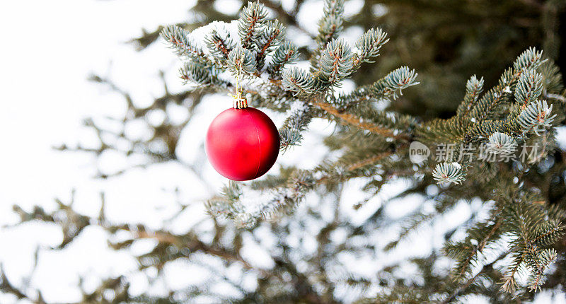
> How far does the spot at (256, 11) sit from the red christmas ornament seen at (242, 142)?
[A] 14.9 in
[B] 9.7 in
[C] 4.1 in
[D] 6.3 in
C
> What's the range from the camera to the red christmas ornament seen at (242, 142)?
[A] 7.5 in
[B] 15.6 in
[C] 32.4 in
B
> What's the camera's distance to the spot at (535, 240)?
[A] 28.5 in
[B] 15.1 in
B
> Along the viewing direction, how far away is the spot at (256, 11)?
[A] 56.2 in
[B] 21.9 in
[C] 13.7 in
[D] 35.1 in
C
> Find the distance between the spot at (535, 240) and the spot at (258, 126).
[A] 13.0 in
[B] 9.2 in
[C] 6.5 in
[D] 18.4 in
B
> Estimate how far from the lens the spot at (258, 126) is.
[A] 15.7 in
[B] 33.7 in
A
